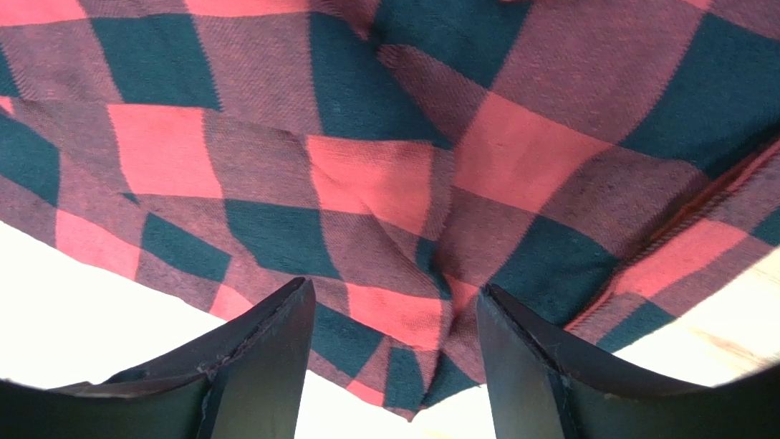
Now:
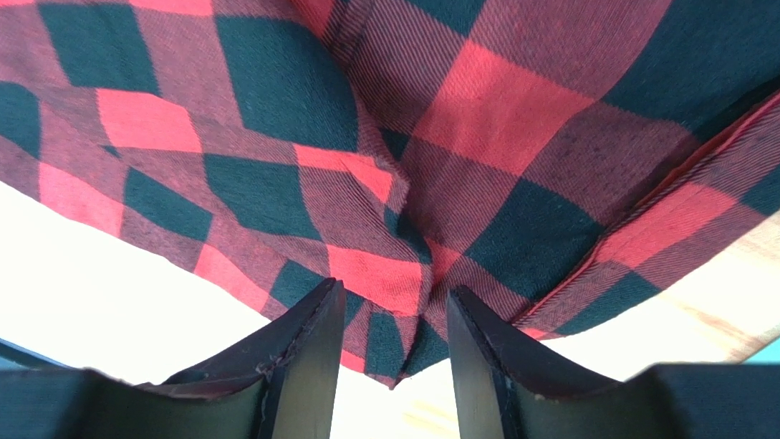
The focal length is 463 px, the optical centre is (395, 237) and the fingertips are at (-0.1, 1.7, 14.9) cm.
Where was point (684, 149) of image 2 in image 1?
[695, 185]
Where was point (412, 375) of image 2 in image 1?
[430, 406]
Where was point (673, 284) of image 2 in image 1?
[687, 312]
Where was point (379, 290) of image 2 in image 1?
[399, 325]
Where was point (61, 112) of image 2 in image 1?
[82, 162]
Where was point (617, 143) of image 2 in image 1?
[630, 182]
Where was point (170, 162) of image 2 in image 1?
[191, 208]
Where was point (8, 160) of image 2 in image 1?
[23, 207]
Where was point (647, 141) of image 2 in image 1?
[660, 179]
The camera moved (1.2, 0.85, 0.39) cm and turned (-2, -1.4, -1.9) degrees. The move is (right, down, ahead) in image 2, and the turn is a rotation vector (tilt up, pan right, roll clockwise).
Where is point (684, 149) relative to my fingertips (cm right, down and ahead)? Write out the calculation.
Match in image 1: (695, 185)
Lens distortion: small
With the camera's turn undone = (695, 185) rotated by (2, 1.4, 1.9) degrees = (715, 178)
Shift in x = 715 - 684 = 31 px
Pixels from centre = 715 - 395 = 320 px
Depth = (focal length * move right - pixels from centre * move ahead) / shift = (463 * 1.2 - 320 * 0.39) / 31 = (555.6 - 124.8) / 31 = 430.8 / 31 = 13.9 cm
Right of the camera = (x - centre x) * depth / focal length = (684 - 395) * 13.9 / 463 = 8.7 cm
Down from the camera = (y - centre y) * depth / focal length = (149 - 237) * 13.9 / 463 = -2.6 cm
Offset = (right, down, depth) - fingertips = (8.7, -2.6, 13.9) - (-0.1, 1.7, 14.9) = (8.8, -4.3, -1.0) cm
Between the fingers? no
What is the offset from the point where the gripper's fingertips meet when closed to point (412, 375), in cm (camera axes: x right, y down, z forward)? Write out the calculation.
Match in image 1: (430, 406)
Lens distortion: small
With the camera's turn undone = (430, 406) rotated by (2, 1.4, 1.9) degrees = (436, 389)
Shift in x = 436 - 412 = 24 px
Pixels from centre = 436 - 395 = 41 px
Depth = (focal length * move right - pixels from centre * move ahead) / shift = (463 * 1.2 - 41 * 0.39) / 24 = (555.6 - 15.99) / 24 = 539.61 / 24 = 22.5 cm
Right of the camera = (x - centre x) * depth / focal length = (412 - 395) * 22.5 / 463 = 0.8 cm
Down from the camera = (y - centre y) * depth / focal length = (375 - 237) * 22.5 / 463 = 6.7 cm
Offset = (right, down, depth) - fingertips = (0.8, 6.7, 22.5) - (-0.1, 1.7, 14.9) = (0.9, 5.0, 7.6) cm
Between the fingers? no
